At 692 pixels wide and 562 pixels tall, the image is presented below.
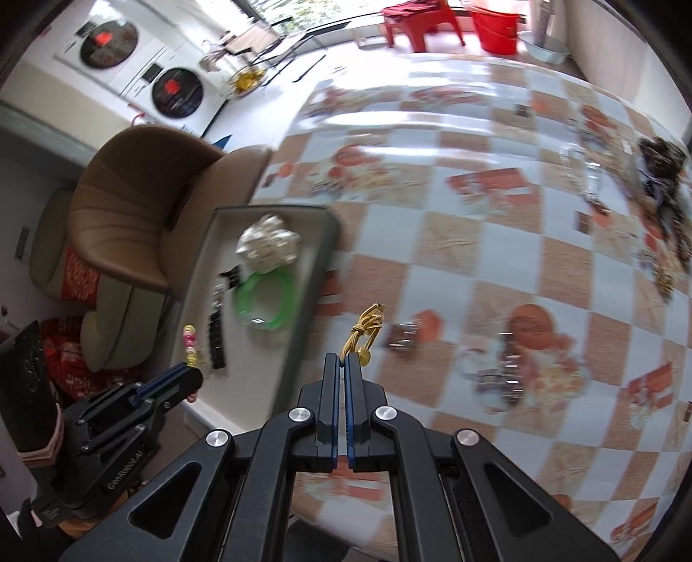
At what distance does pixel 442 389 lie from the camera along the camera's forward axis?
0.22 meters

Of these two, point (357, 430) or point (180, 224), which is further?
point (180, 224)

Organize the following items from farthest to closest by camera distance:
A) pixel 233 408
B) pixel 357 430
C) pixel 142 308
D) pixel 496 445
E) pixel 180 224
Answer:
pixel 142 308 → pixel 180 224 → pixel 233 408 → pixel 496 445 → pixel 357 430

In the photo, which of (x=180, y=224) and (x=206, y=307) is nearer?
(x=206, y=307)

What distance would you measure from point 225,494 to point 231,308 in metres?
0.31

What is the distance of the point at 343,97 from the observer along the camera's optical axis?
360 mm

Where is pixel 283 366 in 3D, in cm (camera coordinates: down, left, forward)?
(7.1, 5.5, 25.3)

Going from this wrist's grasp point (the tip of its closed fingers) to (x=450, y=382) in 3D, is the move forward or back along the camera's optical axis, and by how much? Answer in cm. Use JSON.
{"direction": "forward", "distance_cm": 9.0}

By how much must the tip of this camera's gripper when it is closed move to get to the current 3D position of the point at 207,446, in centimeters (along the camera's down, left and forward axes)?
(0.7, 3.9, -6.9)

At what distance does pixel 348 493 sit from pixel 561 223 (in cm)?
36.4

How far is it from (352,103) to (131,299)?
4.288 ft

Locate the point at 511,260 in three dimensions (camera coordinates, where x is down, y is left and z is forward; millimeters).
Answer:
(-34, -168, 218)

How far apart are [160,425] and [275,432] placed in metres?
0.12

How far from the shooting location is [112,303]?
939 mm

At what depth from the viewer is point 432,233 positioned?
25.8 cm

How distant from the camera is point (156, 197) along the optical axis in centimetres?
73.4

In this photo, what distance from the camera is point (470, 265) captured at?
0.23 m

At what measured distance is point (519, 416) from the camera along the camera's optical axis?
18.3cm

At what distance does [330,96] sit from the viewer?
37.4 cm

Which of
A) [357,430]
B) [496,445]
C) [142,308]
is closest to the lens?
[357,430]

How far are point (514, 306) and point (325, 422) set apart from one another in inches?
8.44

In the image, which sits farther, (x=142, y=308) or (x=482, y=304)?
(x=142, y=308)

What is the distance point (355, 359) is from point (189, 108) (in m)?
2.54

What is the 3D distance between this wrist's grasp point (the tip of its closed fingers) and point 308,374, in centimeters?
16.3

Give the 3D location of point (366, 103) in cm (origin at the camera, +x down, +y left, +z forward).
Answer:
(-29.9, -4.3, 33.6)

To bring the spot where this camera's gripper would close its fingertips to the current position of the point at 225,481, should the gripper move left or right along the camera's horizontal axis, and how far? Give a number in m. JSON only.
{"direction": "left", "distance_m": 0.033}

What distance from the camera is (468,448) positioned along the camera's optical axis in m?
0.06
